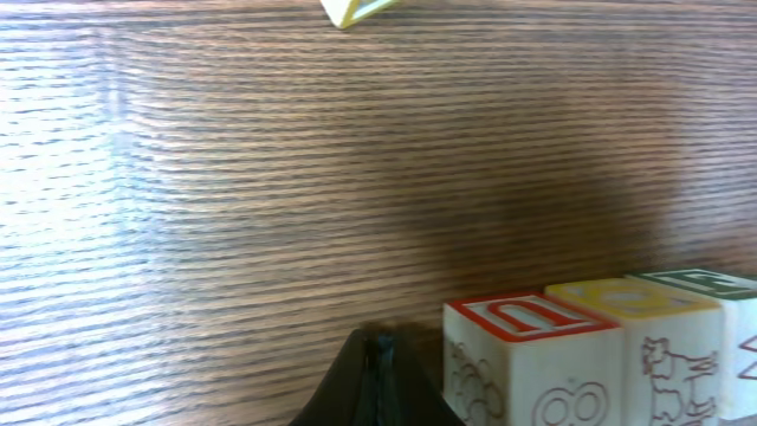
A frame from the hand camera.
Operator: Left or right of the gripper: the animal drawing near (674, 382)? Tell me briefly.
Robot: Right, judging by the image.
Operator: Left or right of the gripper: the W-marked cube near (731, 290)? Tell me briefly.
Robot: Right, judging by the image.
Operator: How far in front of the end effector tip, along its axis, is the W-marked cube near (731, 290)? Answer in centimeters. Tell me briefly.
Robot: The W-marked cube near (731, 290): 1.1 cm.
